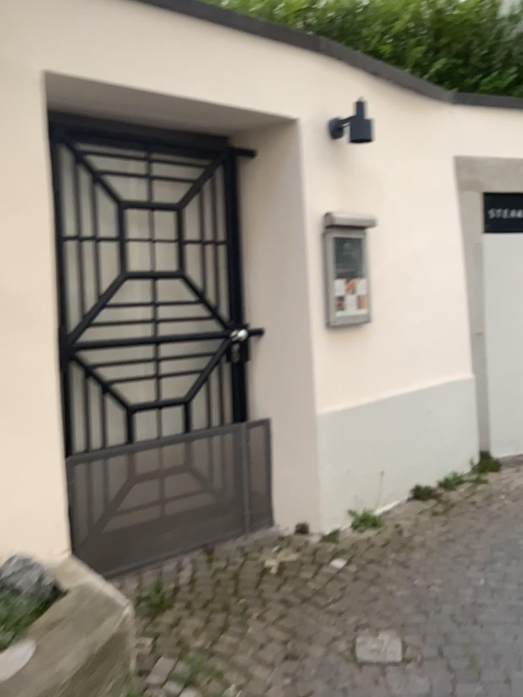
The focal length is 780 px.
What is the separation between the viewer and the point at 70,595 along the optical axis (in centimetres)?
253

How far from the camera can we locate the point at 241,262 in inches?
166

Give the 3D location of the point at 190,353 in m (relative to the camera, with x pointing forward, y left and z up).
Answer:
(4.00, 0.36, -0.02)

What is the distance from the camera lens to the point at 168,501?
376 cm

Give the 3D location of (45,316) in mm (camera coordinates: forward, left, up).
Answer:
(2952, 812, 121)

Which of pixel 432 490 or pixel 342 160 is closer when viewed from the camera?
pixel 342 160

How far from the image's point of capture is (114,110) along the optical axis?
3434 mm

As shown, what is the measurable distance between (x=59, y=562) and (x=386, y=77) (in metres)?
3.33

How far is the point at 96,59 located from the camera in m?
3.03

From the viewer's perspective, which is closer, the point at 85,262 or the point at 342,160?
the point at 85,262

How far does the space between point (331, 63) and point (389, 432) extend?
207 centimetres

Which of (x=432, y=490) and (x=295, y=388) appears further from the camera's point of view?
(x=432, y=490)

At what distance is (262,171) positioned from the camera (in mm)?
4034

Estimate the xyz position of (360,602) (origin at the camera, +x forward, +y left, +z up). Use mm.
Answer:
(3260, -410, -1050)

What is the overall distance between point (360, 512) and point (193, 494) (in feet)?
3.10

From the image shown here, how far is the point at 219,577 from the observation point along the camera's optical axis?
137 inches

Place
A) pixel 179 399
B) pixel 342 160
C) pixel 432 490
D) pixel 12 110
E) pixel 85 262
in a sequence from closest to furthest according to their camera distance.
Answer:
pixel 12 110 → pixel 85 262 → pixel 179 399 → pixel 342 160 → pixel 432 490

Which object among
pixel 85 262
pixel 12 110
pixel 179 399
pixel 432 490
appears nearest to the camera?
pixel 12 110

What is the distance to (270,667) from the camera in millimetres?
2785

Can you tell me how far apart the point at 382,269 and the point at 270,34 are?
4.84 feet

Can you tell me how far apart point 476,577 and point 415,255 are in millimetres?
2055

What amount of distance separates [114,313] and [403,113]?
233 centimetres

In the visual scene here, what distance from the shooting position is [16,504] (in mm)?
2819
